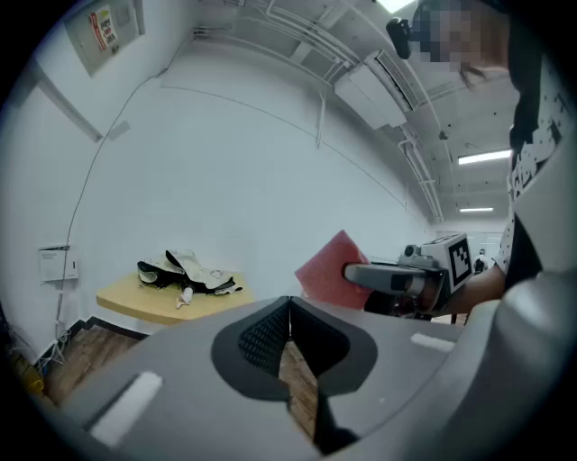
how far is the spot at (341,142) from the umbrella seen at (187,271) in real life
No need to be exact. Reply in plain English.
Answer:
Between the umbrella seen at (187,271) and the spot at (341,142), the distance is 6 ft.
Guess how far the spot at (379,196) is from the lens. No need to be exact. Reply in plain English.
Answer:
In camera coordinates, the spot at (379,196) has a depth of 6 ft.
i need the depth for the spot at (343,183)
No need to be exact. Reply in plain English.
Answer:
The z-distance from the camera to the spot at (343,183) is 5 ft.
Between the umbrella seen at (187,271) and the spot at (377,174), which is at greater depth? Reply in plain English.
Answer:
Between the umbrella seen at (187,271) and the spot at (377,174), the greater distance from the camera belongs to the spot at (377,174).
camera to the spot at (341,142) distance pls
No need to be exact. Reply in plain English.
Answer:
Looking through the camera, the spot at (341,142) is about 5 ft away.
